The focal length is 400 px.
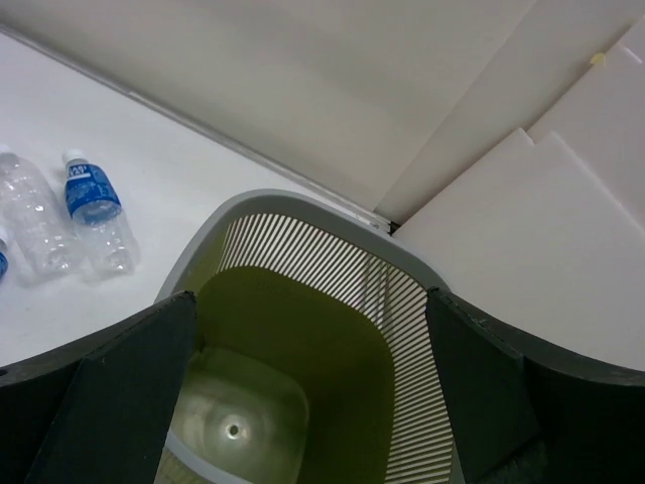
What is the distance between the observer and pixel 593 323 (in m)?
0.463

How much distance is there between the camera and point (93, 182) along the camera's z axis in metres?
0.559

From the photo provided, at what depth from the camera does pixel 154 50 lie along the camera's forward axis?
0.759 metres

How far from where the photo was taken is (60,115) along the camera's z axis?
67.8cm

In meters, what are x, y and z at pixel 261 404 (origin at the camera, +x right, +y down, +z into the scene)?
(-0.087, 0.220, 0.546)

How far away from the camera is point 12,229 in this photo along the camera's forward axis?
1.739ft

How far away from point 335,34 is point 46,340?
0.632m

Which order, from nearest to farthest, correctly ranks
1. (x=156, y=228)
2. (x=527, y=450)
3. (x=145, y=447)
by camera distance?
1. (x=527, y=450)
2. (x=145, y=447)
3. (x=156, y=228)

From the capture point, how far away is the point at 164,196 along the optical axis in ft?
2.219

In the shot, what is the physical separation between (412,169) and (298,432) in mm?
562

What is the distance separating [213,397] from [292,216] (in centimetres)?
30.1

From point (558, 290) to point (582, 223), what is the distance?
3.91 inches

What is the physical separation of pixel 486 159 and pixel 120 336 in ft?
2.592

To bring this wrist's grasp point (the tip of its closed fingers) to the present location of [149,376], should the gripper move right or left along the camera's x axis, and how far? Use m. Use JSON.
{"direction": "left", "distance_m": 0.043}

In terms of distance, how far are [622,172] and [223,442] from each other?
0.639 meters

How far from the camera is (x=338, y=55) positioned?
0.711 m

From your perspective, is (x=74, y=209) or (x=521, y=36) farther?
(x=521, y=36)

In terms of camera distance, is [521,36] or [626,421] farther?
[521,36]

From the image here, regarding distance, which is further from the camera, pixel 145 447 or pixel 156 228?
pixel 156 228

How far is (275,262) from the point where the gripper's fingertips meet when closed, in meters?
0.270

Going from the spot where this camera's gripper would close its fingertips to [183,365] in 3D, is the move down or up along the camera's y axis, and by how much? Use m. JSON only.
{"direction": "down", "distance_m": 0.022}

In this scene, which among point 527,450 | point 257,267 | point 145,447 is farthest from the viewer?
point 257,267

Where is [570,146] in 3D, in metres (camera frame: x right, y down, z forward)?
(0.387, -0.154, 0.618)

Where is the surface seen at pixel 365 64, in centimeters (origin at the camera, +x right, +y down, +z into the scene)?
(7.4, -32.5, 71.2)

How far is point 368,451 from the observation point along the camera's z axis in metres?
0.412

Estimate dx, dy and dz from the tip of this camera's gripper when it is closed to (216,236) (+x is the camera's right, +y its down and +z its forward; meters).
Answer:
(-0.081, -0.026, 0.167)

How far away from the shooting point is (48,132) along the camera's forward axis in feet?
2.116
